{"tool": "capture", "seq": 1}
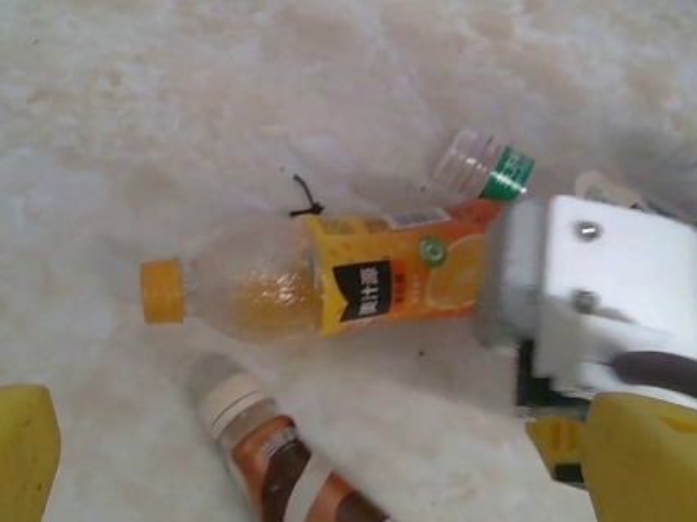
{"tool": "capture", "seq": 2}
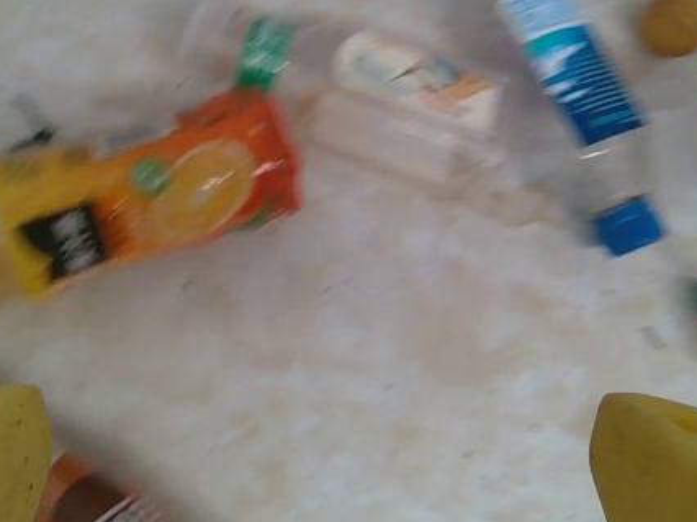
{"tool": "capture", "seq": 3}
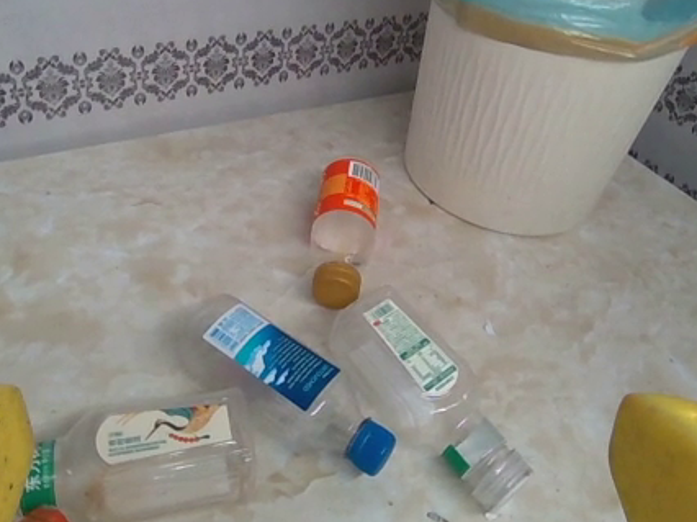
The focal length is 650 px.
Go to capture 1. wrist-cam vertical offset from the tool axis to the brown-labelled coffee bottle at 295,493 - 0.155 m down
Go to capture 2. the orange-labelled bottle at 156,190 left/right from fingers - 0.066 m to the left
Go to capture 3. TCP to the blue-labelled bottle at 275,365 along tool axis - 0.263 m
